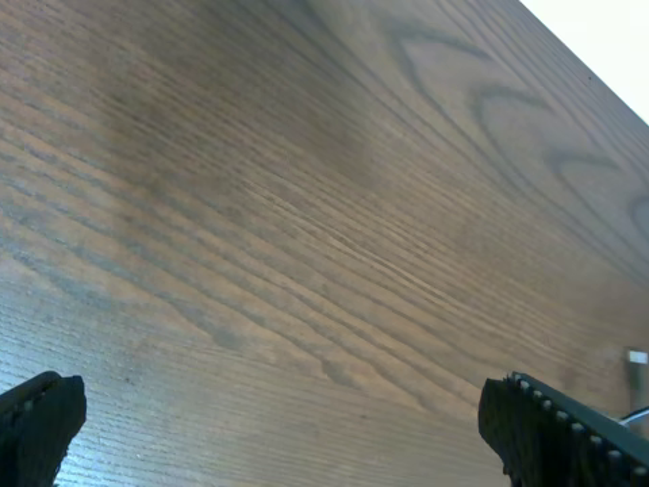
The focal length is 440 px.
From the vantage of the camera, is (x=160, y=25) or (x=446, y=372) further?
(x=446, y=372)

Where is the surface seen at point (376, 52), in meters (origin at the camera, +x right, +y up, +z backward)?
(0.036, 0.136, -0.316)

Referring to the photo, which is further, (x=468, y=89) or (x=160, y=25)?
(x=468, y=89)

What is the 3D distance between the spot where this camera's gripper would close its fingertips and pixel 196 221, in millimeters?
179

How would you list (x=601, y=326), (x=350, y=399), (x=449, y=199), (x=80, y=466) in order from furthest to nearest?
(x=601, y=326), (x=449, y=199), (x=350, y=399), (x=80, y=466)

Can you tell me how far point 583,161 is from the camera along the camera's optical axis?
1.437 ft

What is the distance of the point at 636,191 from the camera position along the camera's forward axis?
1.587 ft

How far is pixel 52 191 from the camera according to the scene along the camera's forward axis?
0.708 ft

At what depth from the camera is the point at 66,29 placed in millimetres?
217

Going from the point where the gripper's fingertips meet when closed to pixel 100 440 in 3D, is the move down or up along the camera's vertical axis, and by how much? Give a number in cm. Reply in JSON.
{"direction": "down", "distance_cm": 7.4}

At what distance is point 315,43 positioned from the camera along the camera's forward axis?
291mm

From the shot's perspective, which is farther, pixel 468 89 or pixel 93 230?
pixel 468 89

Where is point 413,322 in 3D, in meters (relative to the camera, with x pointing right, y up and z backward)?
(0.066, -0.060, -0.338)

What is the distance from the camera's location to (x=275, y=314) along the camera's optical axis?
28.1 cm

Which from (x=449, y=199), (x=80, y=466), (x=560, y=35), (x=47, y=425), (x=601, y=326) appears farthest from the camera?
(x=601, y=326)

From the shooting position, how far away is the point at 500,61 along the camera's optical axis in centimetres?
37.9

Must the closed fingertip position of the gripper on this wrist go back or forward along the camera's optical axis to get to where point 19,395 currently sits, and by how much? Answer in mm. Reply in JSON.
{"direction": "back", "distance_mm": 20}

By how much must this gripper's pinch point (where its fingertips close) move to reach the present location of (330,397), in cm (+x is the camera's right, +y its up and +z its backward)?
(1.3, -7.2, -20.8)

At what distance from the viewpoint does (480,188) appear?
37.0cm

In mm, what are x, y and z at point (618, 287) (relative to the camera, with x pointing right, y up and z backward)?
(299, -45, -472)

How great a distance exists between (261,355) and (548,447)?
213 mm

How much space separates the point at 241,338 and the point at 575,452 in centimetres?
21.7

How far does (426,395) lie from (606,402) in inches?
9.51

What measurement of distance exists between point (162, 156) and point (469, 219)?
0.243 metres

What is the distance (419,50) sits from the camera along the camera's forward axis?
33.5 centimetres

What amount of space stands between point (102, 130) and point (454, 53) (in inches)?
10.61

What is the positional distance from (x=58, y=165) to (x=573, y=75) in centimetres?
44.2
